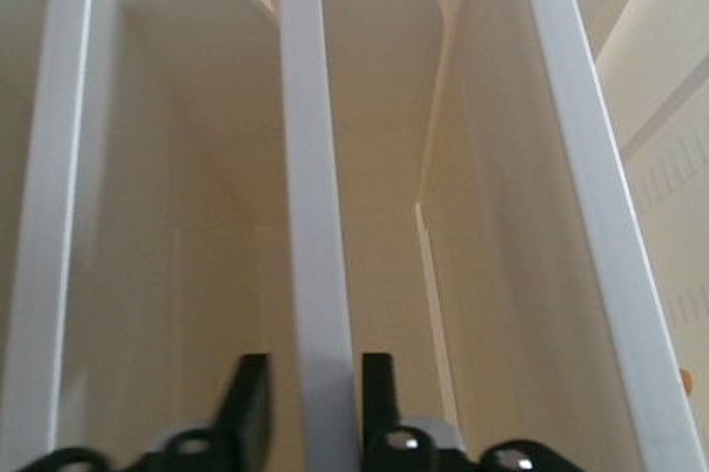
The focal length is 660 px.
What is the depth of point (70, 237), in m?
0.160
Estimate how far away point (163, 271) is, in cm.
24.8
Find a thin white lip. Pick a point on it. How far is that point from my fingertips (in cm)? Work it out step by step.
Where the fingertips would meet: pixel (316, 392), depth ≈ 16.4 cm
Thin white lip: pixel (317, 237), depth ≈ 15.9 cm
Forward = object depth - fingertip depth = 15.9 - 16.4 = -0.5 cm
Right of the fingertips ≈ 0.1 cm
Down from the fingertips ≈ -4.0 cm
Distance = √(forward² + right² + down²) = √((-0.5)² + 0.1² + (-4.0)²) = 4.0 cm
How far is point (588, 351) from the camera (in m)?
0.150
